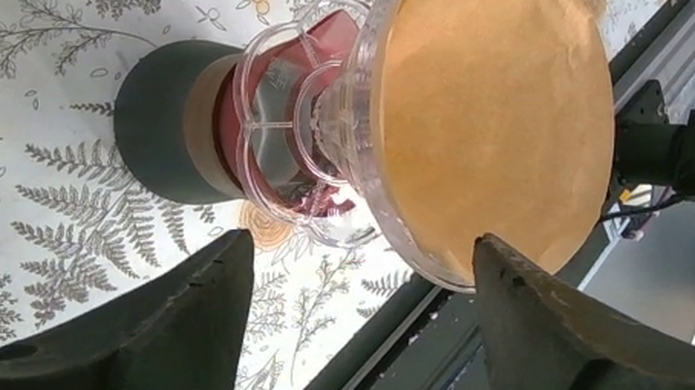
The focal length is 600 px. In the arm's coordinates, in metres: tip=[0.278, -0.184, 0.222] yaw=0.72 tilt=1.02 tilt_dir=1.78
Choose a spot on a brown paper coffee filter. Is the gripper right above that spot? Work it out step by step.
Brown paper coffee filter: pixel (493, 101)
Spot straight below the gripper: (112, 192)
Error right in the picture ~ 0.041 m
Error up in the picture ~ 0.038 m
Picture right, in the arm's axes = (cos(yaw), sin(yaw)) = (cos(0.72), sin(0.72)) = (0.752, 0.659)
Picture up, in the arm's axes = (-sin(yaw), cos(yaw)) = (-0.659, 0.752)
Move = error right * picture right + error up * picture up = 0.041 * (0.752, 0.659) + 0.038 * (-0.659, 0.752) = (0.006, 0.056) m
Target = tip + move = (0.278, -0.184) + (0.006, 0.056) = (0.284, -0.128) m
Distance to move = sqrt(0.006**2 + 0.056**2) = 0.056 m
Lined up (within 0.02 m)? 0.056 >= 0.02, so no
